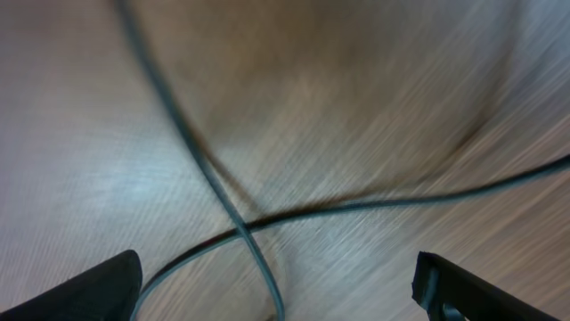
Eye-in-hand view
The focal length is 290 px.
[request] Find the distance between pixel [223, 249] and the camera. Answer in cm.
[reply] 15.1 cm
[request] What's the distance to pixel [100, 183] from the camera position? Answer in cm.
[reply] 13.0 cm
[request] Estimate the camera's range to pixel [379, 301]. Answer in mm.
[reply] 176 mm
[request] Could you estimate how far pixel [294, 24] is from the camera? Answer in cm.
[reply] 10.2 cm
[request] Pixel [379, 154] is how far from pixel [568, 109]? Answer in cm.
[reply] 8.0 cm
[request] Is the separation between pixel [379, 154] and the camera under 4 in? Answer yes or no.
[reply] no
